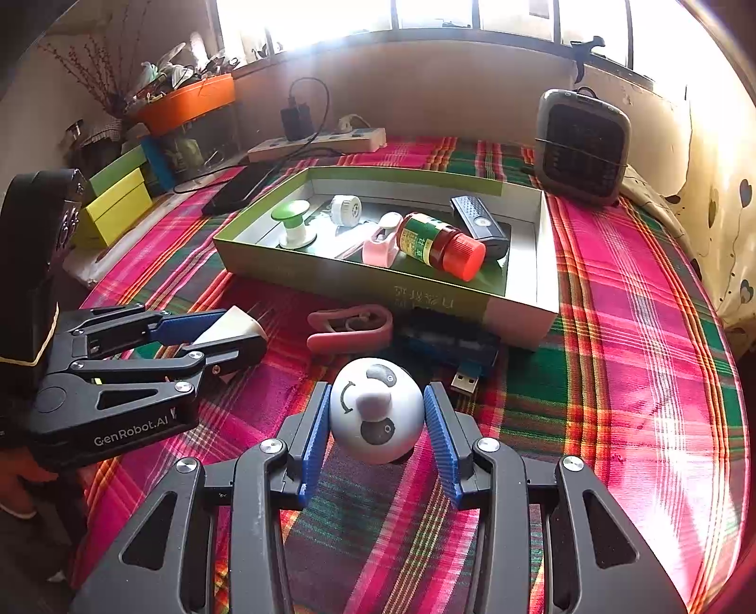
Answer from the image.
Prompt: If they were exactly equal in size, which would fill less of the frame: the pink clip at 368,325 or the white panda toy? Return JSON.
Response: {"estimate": "the pink clip"}

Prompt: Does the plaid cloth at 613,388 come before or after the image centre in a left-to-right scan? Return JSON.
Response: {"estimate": "after"}

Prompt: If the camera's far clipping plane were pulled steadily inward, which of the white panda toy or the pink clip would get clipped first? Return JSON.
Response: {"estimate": "the pink clip"}

